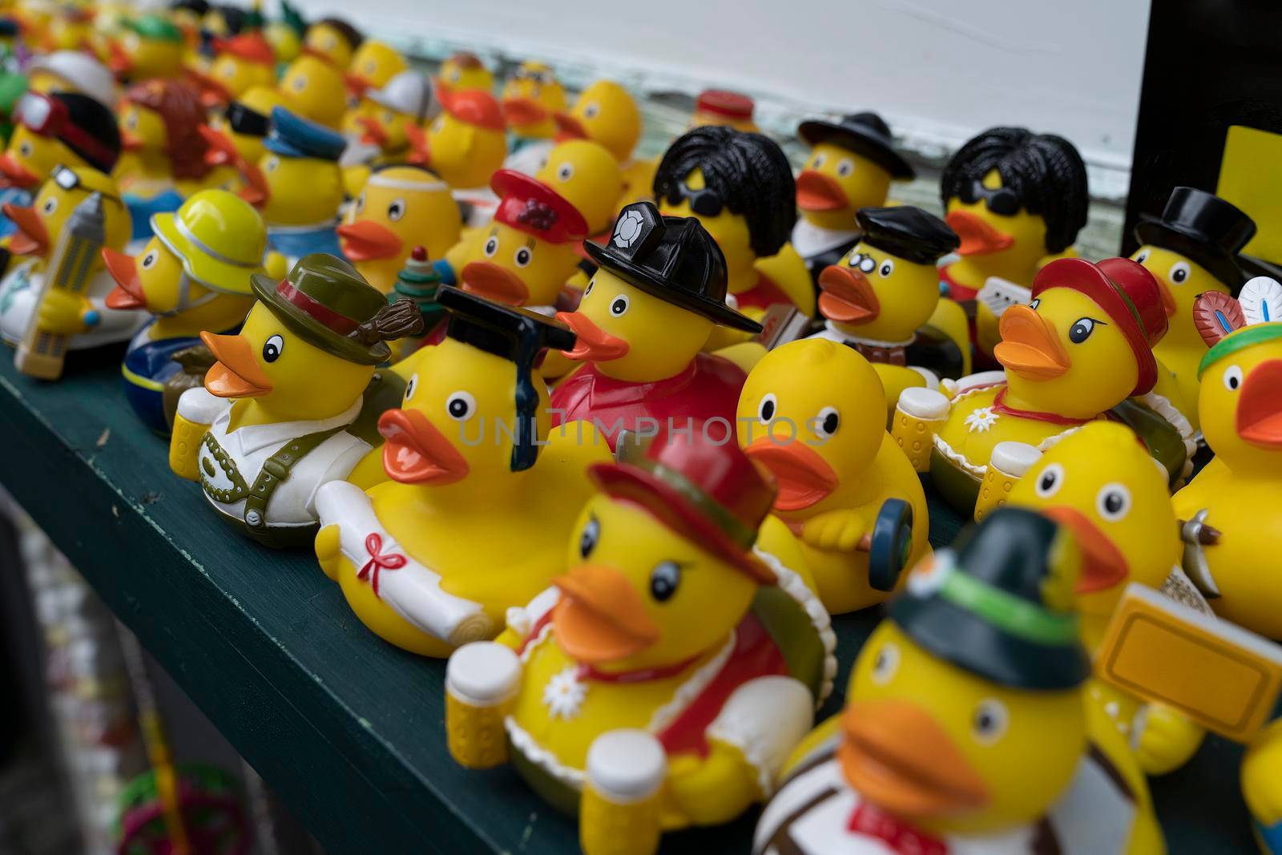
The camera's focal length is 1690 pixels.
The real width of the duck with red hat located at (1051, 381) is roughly 6.6 centimeters.
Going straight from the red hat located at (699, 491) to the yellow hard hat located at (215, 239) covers 19.5 centimeters.
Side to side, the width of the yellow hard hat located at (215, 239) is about 3.1 centimeters.
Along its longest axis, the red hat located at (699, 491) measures 3.6 centimeters.
